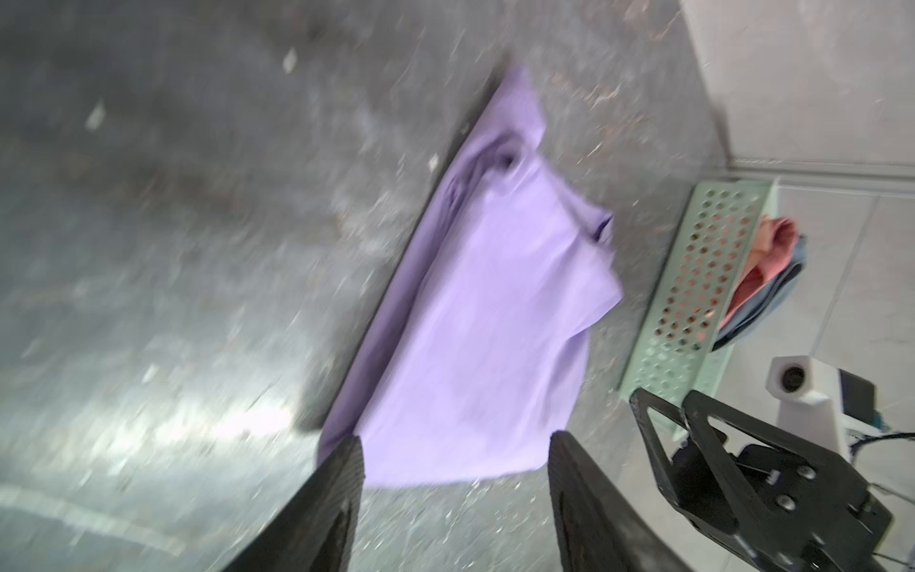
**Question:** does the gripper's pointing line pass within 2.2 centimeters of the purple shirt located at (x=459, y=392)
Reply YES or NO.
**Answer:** NO

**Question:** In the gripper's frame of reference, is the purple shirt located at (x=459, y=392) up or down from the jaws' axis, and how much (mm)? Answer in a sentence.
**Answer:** The gripper's vertical error to the purple shirt located at (x=459, y=392), expressed in its own frame, is 49 millimeters down.

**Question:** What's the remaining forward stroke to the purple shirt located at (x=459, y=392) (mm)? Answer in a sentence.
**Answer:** Depth-wise, along the approach, the purple shirt located at (x=459, y=392) lies in front of the fingers by 71 millimeters.

